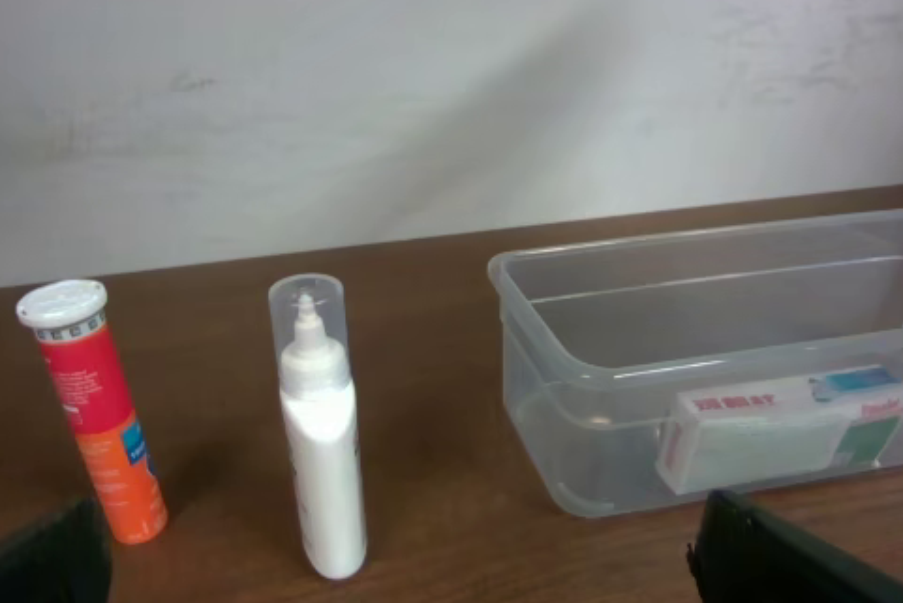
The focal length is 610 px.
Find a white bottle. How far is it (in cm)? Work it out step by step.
Location: (316, 354)
Opposite edges: (287, 430), (354, 424)
Apparent size = √((354 - 287)² + (430 - 424)²) = 67 px
Actual size ≈ 2.7 cm
Depth = focal length × actual size / apparent size = 610 × 2.7 / 67 = 24.6 cm
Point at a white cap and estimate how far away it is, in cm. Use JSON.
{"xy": [61, 303], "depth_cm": 25.0}
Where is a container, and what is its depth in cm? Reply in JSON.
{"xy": [658, 318], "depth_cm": 40.1}
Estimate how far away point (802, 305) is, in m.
0.418
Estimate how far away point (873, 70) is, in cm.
67.6
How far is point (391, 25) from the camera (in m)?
0.548
